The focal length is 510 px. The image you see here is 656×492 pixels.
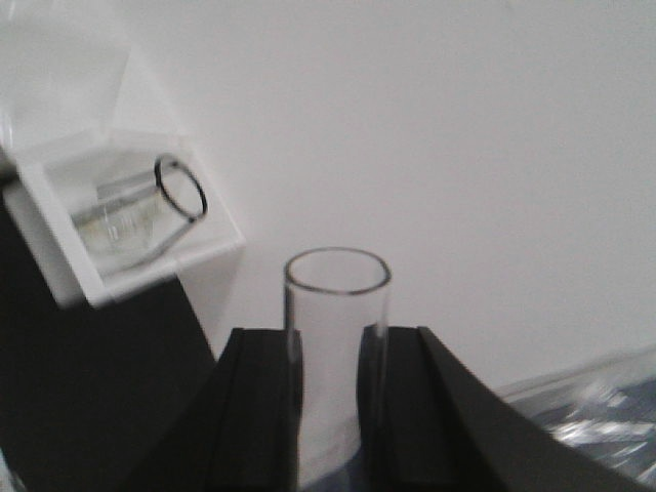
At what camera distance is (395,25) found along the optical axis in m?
0.596

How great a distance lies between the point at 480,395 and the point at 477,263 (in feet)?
1.817

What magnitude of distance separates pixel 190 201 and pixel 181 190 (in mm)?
18

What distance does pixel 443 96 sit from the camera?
1.979ft

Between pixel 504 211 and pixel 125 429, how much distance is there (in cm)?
47.9

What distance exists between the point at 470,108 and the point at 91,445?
1.748 feet

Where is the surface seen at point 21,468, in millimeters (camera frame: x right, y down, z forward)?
(-244, 190, 407)

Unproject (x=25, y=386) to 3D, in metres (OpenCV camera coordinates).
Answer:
(-0.261, 0.135, 0.442)

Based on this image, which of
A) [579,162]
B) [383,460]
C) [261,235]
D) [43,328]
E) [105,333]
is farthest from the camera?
[261,235]

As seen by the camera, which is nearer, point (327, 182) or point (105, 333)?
point (105, 333)

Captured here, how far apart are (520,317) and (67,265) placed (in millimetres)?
499

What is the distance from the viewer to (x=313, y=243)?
0.657 metres

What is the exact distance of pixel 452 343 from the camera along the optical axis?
2.095 ft

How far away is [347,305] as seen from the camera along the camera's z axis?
0.106m

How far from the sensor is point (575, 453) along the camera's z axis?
70mm

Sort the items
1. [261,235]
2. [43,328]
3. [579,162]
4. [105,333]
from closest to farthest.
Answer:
1. [43,328]
2. [105,333]
3. [579,162]
4. [261,235]

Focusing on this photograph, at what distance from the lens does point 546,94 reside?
57.9 centimetres

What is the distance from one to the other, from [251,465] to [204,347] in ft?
2.157

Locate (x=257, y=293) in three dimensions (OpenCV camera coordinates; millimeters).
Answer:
(-94, 84, 679)

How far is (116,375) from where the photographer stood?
53.9 centimetres

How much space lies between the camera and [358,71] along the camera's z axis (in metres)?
0.613

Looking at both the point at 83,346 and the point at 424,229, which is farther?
the point at 424,229

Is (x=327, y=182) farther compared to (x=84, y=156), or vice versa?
(x=327, y=182)
